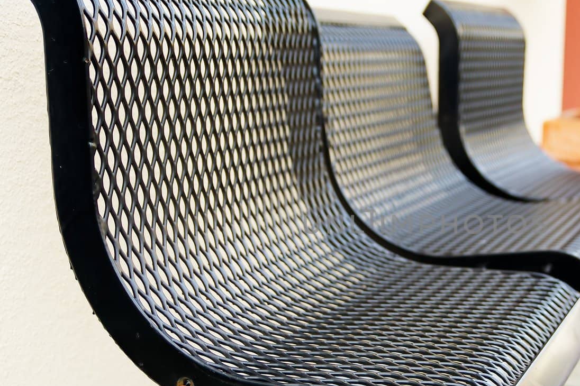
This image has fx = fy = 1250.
The range from the camera to the bench backrest at pixel column 381, row 118 is 7.1 feet.
